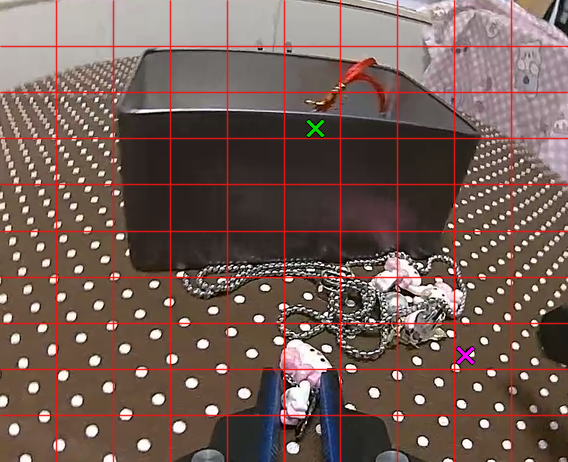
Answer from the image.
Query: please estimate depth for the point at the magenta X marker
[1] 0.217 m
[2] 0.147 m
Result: [2] 0.147 m
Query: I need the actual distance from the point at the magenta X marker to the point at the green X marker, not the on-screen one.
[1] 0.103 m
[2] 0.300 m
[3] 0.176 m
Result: [1] 0.103 m
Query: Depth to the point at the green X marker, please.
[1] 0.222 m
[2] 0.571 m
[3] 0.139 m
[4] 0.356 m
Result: [3] 0.139 m
